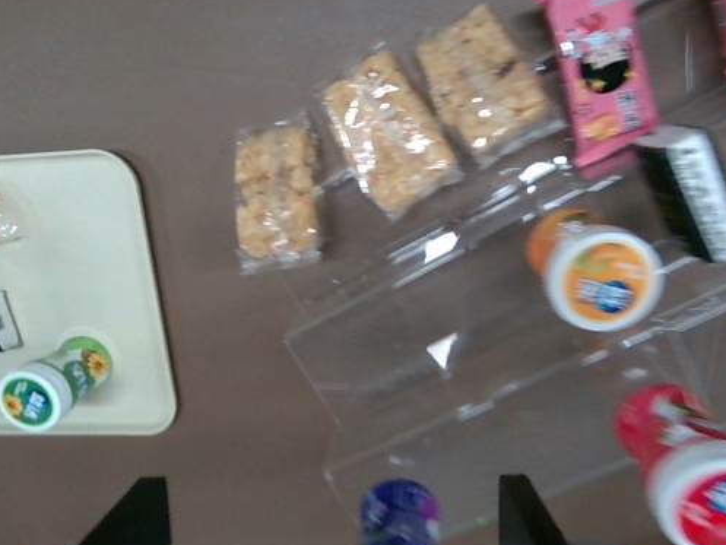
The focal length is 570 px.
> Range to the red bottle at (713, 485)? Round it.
About 25 cm.
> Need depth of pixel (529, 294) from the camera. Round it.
Roughly 46 cm.
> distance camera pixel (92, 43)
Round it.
46 cm, roughly.
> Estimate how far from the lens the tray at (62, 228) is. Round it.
Around 50 cm.
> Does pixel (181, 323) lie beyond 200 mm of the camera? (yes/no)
Yes.
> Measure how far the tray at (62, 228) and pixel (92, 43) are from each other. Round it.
Just about 16 cm.
